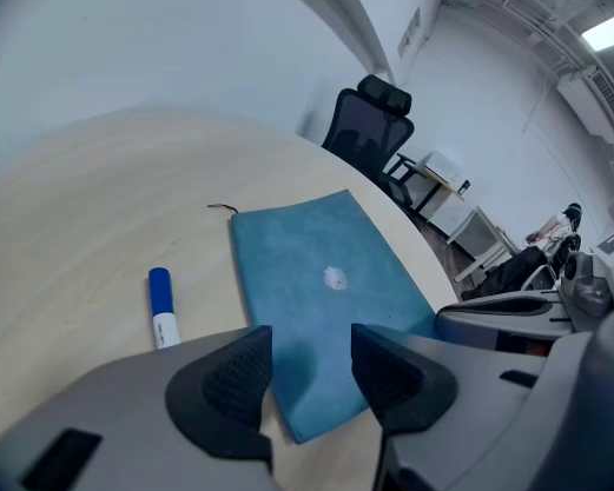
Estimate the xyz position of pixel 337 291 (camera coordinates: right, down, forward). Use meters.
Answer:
(0.029, 0.044, 0.166)

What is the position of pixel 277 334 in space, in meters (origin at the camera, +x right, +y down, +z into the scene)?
(-0.024, 0.074, 0.137)

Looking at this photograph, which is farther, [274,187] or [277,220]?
[274,187]

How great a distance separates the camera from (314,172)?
0.378 m

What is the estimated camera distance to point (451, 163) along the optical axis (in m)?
1.776

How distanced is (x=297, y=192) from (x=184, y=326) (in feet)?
0.814

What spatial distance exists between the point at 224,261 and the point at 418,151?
2.864 metres

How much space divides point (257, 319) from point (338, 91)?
173.5cm

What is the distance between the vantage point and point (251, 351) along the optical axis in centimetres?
7.6

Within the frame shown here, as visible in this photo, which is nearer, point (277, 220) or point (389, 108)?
point (277, 220)

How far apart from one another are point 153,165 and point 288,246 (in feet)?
0.848

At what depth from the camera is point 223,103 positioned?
1.934 ft

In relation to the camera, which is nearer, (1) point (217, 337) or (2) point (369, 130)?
(1) point (217, 337)

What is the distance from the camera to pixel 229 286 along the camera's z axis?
15.2 cm

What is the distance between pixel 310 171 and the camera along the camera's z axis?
37.6 centimetres

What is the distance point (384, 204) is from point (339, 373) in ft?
1.262

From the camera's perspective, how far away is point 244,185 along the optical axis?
0.846 ft

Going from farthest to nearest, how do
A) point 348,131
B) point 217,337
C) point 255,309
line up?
point 348,131 → point 255,309 → point 217,337

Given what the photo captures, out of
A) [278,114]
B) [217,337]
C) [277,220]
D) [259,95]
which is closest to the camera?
[217,337]

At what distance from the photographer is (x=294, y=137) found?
0.525 metres

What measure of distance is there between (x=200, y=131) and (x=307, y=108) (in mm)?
1015

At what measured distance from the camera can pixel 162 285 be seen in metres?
0.116

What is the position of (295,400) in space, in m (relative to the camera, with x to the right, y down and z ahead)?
(-0.010, 0.120, 0.113)
